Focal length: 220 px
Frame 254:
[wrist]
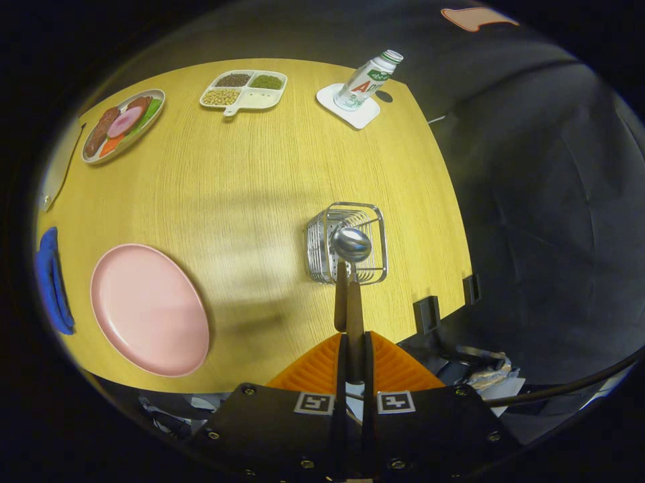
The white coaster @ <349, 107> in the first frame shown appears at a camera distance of 40 centimeters.
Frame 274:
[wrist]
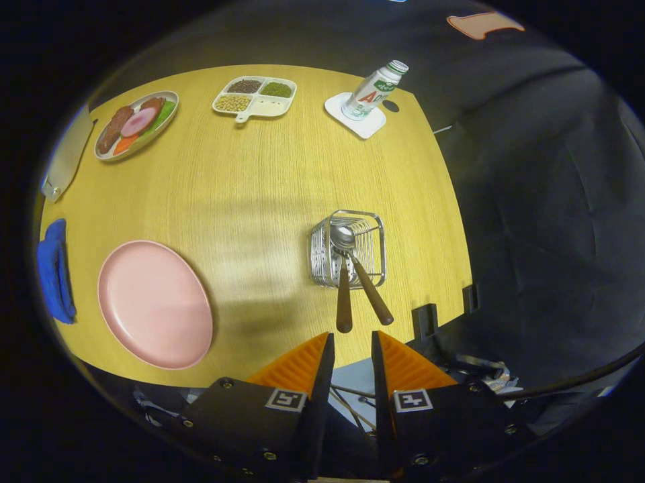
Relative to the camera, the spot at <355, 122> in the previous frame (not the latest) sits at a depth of 41 centimeters.
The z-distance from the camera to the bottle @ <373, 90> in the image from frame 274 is 33 centimeters.
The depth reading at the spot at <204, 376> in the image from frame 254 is 23 centimeters.
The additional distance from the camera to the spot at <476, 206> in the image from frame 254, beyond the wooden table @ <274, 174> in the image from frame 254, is 34 centimeters.
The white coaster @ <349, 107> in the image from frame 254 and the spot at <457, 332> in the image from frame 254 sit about 130 centimeters from each other.
